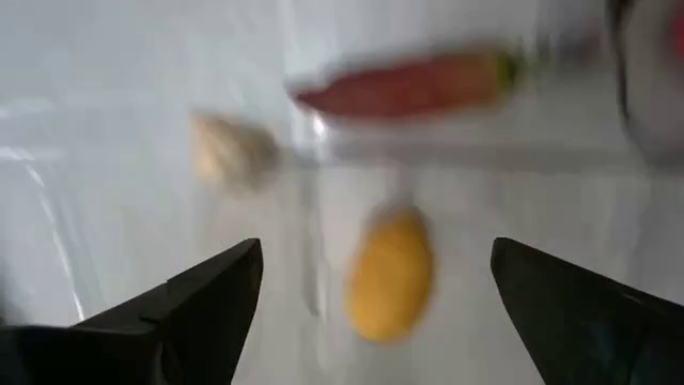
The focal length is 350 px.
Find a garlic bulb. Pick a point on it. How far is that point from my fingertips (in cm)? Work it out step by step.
Where the fingertips would meet: at (377, 256), depth ≈ 11.0 cm
Garlic bulb: at (231, 150), depth ≈ 25.7 cm
Ahead = object depth − fingertip depth = 25.7 − 11.0 = 14.7 cm
Right of the fingertips ≈ -9.5 cm
Down from the fingertips ≈ -5.3 cm
Distance = √(ahead² + right² + down²) = √(14.7² + (-9.5)² + (-5.3)²) = 18.3 cm
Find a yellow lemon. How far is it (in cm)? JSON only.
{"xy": [392, 272], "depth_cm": 20.9}
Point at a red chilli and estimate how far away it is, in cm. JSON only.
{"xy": [412, 87], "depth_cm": 19.9}
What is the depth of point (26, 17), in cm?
25.4
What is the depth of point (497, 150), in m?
0.227
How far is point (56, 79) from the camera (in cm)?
26.4
